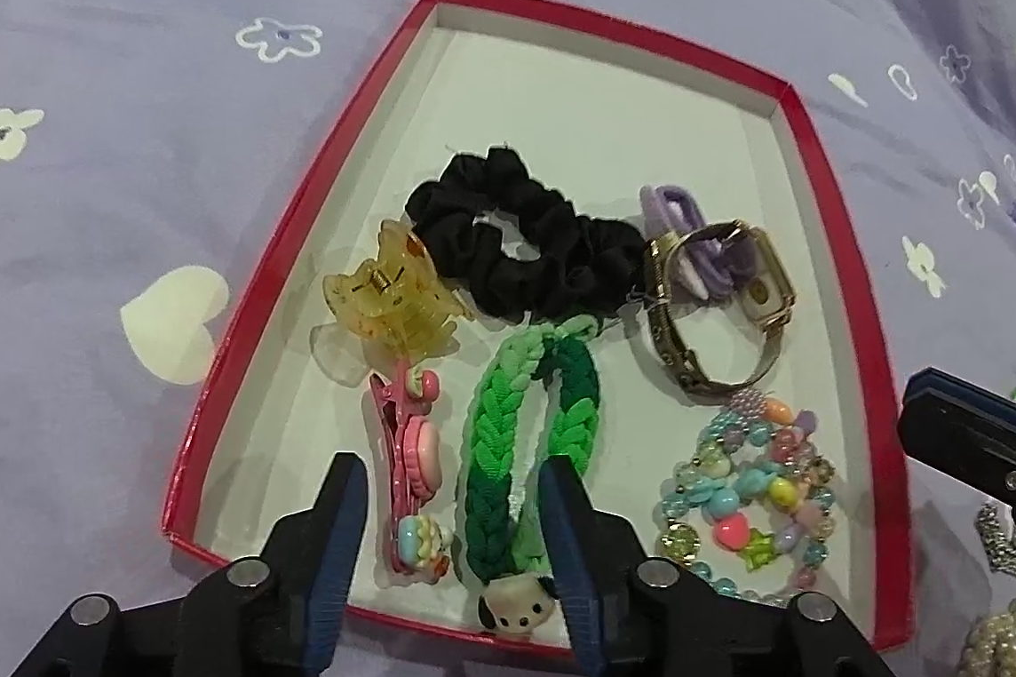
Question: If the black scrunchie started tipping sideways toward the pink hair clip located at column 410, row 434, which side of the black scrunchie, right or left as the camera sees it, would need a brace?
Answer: Left

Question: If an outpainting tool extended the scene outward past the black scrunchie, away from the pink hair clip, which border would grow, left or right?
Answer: Right

